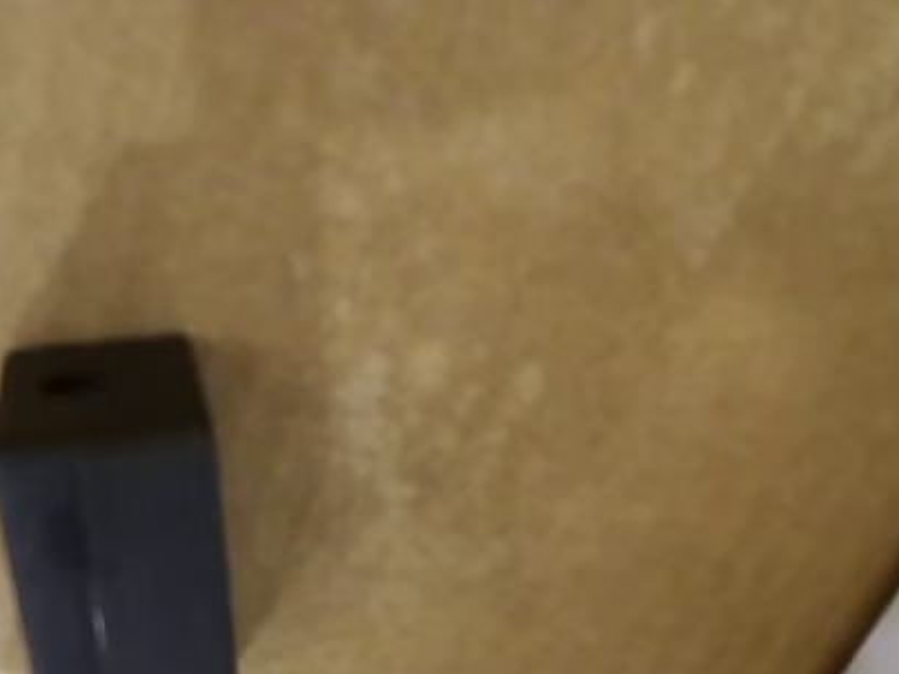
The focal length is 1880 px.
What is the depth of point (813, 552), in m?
0.161
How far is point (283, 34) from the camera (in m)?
0.138
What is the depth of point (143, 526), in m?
0.132
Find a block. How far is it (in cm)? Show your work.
Pixel: (121, 546)
Edges: (17, 591), (228, 570)
Apparent span = √((228 - 17)² + (591 - 570)²) = 212 px
Physical span ≈ 1.5 cm
Distance from the camera = focal length · physical span / apparent span = 1880 · 1.5 / 212 = 13.3 cm
